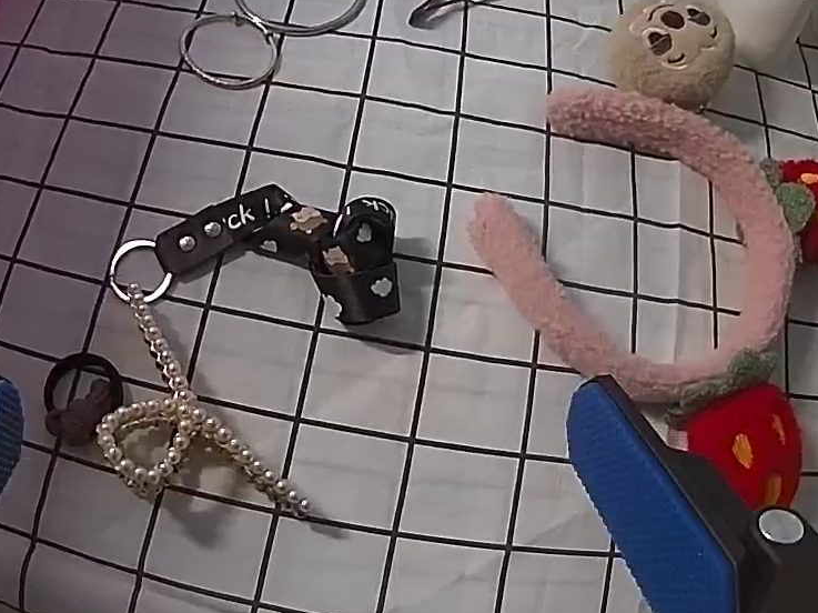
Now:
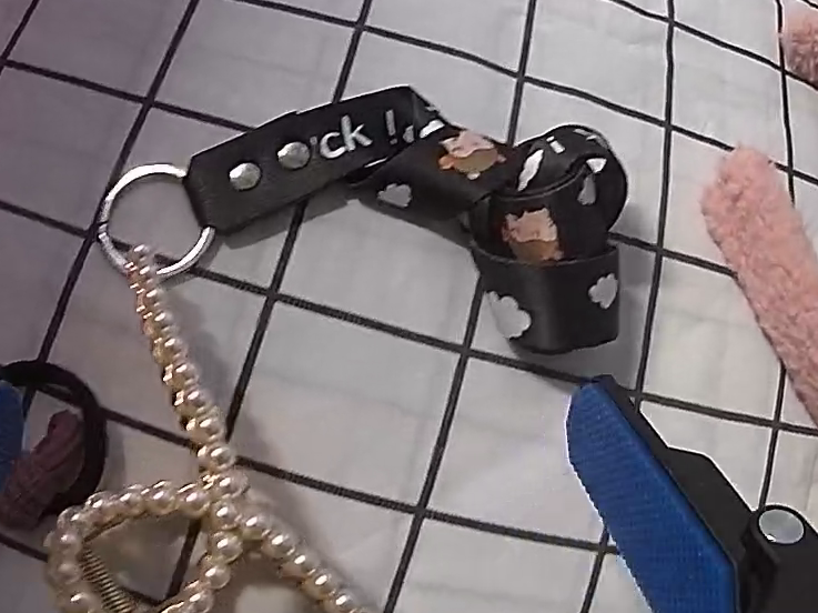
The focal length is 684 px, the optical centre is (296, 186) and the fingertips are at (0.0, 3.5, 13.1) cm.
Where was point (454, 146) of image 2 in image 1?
[298, 216]
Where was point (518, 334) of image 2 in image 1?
[339, 316]
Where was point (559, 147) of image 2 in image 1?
[350, 211]
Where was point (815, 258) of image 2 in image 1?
[542, 259]
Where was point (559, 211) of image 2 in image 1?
[347, 246]
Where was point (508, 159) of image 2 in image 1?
[329, 220]
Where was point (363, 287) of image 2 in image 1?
[257, 298]
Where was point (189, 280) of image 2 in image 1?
[162, 302]
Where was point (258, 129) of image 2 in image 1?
[193, 216]
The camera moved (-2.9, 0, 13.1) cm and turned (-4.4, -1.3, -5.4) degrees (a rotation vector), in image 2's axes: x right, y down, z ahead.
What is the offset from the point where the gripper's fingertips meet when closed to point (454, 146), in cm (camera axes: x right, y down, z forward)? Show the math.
In image 1: (298, 216)
Lens distortion: small
With the camera's turn undone = (298, 216) rotated by (4.4, 1.3, 5.4) degrees = (313, 164)
Shift in x = 313 - 454 = -141 px
Pixels from centre = 313 - 296 = 17 px
Depth = (focal length · move right - pixels from centre · move ahead) / shift = (684 · (-2.9) - 17 · 13.1) / (-141) = (-1983.6 - 222.7) / (-141) = -2206.3 / (-141) = 15.6 cm
Right of the camera = (x - centre x) · depth / focal length = (454 - 296) · 15.6 / 684 = 3.6 cm
Down from the camera = (y - centre y) · depth / focal length = (146 - 186) · 15.6 / 684 = -0.9 cm
Offset = (right, down, depth) - fingertips = (3.6, -0.9, 15.6) - (0.0, 3.5, 13.1) = (3.6, -4.4, 2.5) cm
Between the fingers? no
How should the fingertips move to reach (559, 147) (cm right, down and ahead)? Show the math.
In image 1: (350, 211)
Lens distortion: small
With the camera's turn undone = (350, 211) rotated by (4.4, 1.3, 5.4) degrees = (365, 164)
Shift in x = 365 - 559 = -194 px
Pixels from centre = 365 - 296 = 69 px
Depth = (focal length · move right - pixels from centre · move ahead) / shift = (684 · (-2.9) - 69 · 13.1) / (-194) = (-1983.6 - 903.9) / (-194) = -2887.5 / (-194) = 14.9 cm
Right of the camera ≈ 6.0 cm
Down from the camera ≈ -0.9 cm
Offset = (right, down, depth) - fingertips = (6.0, -0.9, 14.9) - (0.0, 3.5, 13.1) = (6.0, -4.4, 1.8) cm
Between the fingers? no
